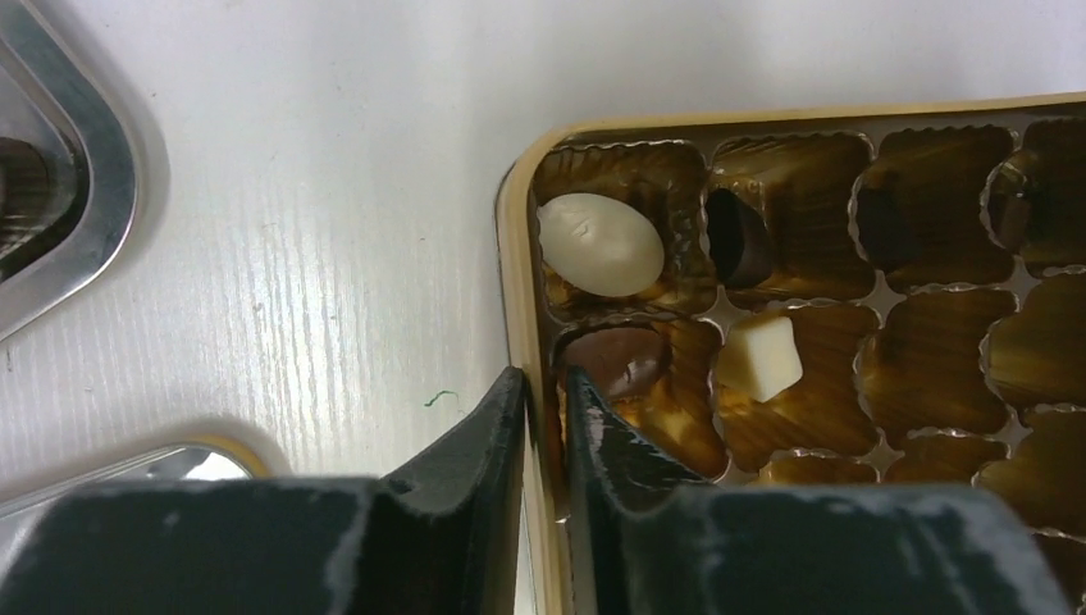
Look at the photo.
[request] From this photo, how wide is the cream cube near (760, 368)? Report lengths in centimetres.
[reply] Close to 2.2cm.
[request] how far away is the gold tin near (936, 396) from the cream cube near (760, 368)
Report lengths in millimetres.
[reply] It comes to 60mm.
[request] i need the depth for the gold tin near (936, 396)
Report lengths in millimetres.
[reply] Approximately 166mm.
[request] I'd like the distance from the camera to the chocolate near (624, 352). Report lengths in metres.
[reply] 0.159m.
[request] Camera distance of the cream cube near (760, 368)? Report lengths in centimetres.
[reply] Depth: 15.6cm.
